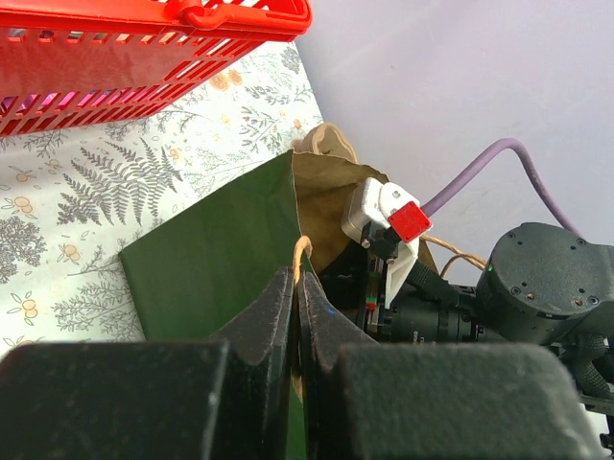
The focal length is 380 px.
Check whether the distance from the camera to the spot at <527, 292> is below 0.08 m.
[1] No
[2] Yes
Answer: 1
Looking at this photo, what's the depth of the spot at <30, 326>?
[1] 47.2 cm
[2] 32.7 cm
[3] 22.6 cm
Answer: 2
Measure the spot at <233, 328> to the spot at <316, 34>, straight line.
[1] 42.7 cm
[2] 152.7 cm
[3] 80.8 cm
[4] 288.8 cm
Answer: 3
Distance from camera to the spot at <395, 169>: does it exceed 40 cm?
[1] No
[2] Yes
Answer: 2
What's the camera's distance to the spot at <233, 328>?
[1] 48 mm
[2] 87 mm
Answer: 2
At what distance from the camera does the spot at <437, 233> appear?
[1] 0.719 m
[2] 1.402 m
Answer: 1
